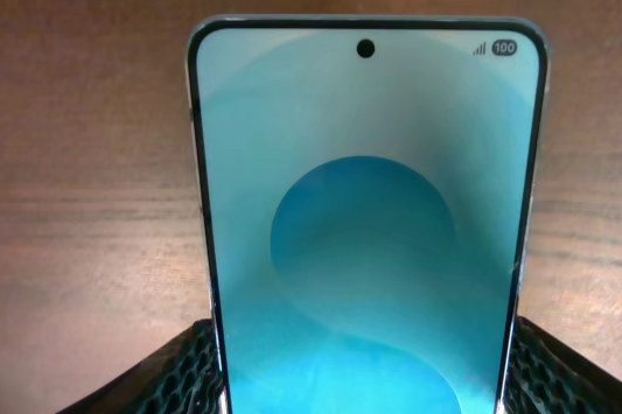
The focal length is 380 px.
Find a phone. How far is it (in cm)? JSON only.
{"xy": [367, 114], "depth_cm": 7.7}
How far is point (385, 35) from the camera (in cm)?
7.3
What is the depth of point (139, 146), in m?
0.17
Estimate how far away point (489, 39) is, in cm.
7.2
